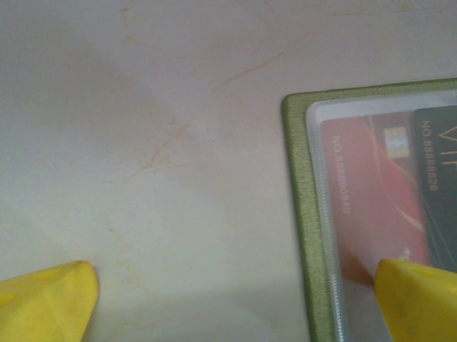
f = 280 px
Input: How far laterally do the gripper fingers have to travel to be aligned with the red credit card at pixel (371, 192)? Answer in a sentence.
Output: The lateral shift required before the jaws line up with the red credit card at pixel (371, 192) is 5.0 cm right.
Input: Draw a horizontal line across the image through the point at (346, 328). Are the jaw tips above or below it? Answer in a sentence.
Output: The jaw tips appear above the point at (346, 328) in the image.
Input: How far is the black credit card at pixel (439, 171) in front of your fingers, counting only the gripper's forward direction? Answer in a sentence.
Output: Along the tool axis, the black credit card at pixel (439, 171) sits beyond the tool tip by 2.4 cm.
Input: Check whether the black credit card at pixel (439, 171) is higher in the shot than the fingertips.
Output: Yes.
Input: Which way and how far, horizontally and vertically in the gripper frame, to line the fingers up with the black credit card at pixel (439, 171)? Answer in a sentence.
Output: In the gripper's frame, pointing the fingers straight at the black credit card at pixel (439, 171) calls for a shift of 7.7 cm right and 2.7 cm up.
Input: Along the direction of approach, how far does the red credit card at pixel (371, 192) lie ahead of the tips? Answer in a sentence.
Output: Measured along the approach axis, the fingertips are short of the red credit card at pixel (371, 192) by 1.9 cm.
